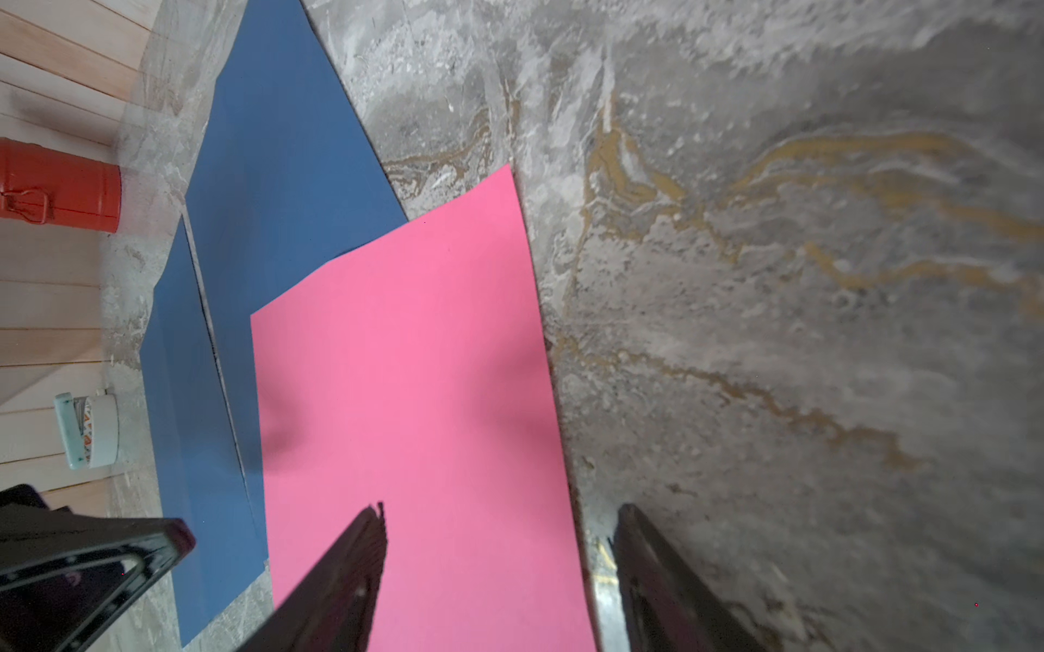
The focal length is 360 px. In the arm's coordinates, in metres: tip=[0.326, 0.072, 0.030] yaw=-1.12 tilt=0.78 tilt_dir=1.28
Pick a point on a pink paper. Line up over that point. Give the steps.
Pink paper: pixel (408, 401)
Going straight down, the gripper lands at: (548, 499)
Gap right in the picture ≈ -0.065 m
Gap up in the picture ≈ 0.022 m
Picture right, in the arm's axes = (cos(yaw), sin(yaw)) = (cos(-1.12), sin(-1.12)) = (0.436, -0.900)
Picture up, in the arm's axes = (-sin(yaw), cos(yaw)) = (0.900, 0.436)
Move = gap right × picture right + gap up × picture up = -0.065 × (0.436, -0.900) + 0.022 × (0.900, 0.436) = (-0.009, 0.068) m
Goal = tip + move = (0.326, 0.072) + (-0.009, 0.068) = (0.317, 0.140) m
Length of the move = √((-0.009)² + 0.068²) = 0.069 m
Lined up before the move (within 0.02 m)? 0.069 ≥ 0.02, so no
